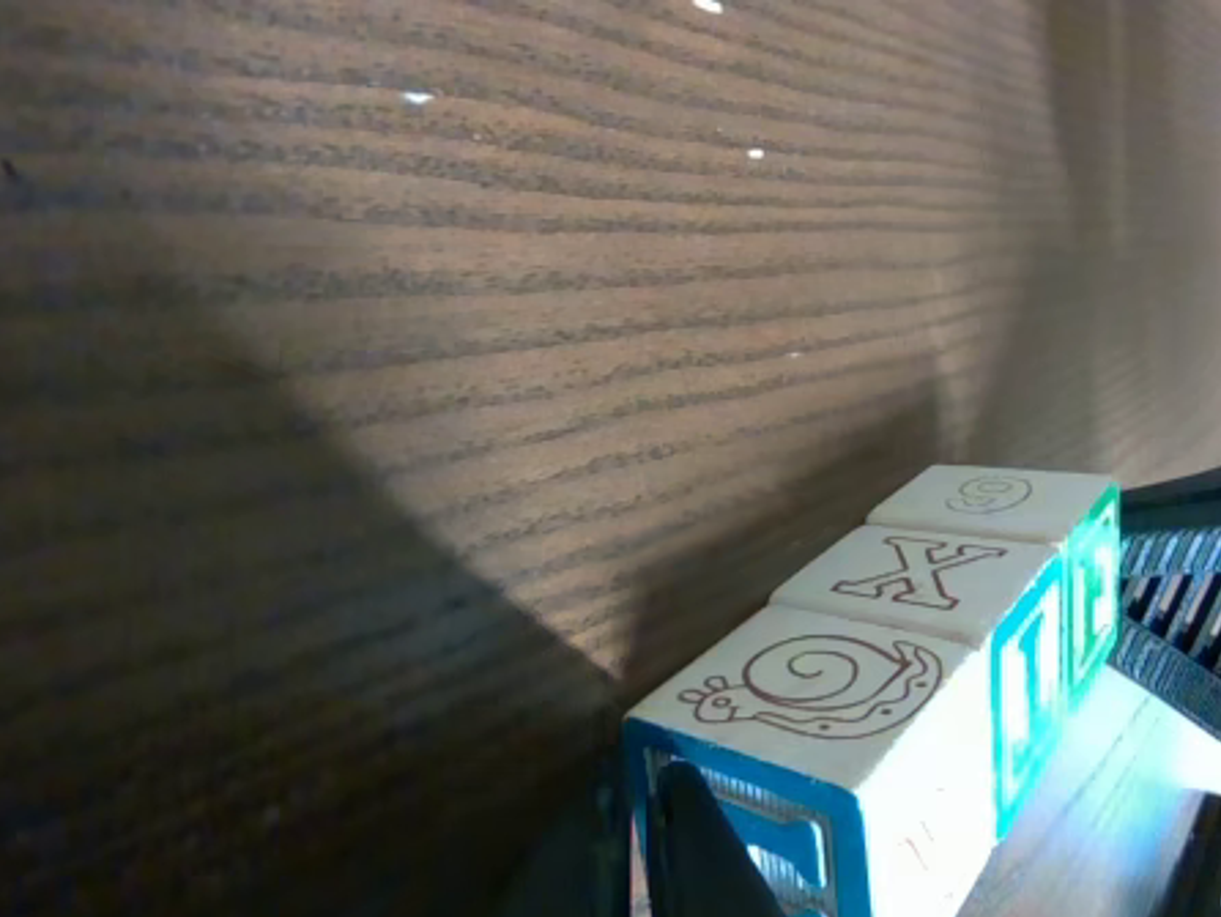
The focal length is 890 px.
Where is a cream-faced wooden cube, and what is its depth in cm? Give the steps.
Position in the image: (828, 710)
Opposite edges: (716, 647), (977, 872)
Size in the image = √((977 − 716)² + (872 − 647)²) = 345 px
Actual size ≈ 3.8 cm
Depth = focal length × actual size ÷ size in the image = 890 × 3.8 ÷ 345 = 9.8 cm
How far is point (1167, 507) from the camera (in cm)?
15.6
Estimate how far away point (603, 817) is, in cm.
8.0
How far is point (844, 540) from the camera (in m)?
0.133
